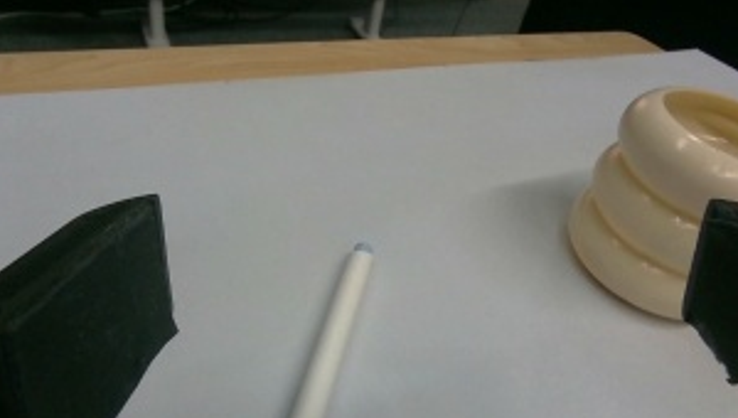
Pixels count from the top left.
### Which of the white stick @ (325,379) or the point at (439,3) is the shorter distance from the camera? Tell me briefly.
The nearer one is the white stick @ (325,379).

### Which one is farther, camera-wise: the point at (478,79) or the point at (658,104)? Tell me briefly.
The point at (478,79) lies farther out.

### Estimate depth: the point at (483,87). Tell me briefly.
That's 0.470 m.

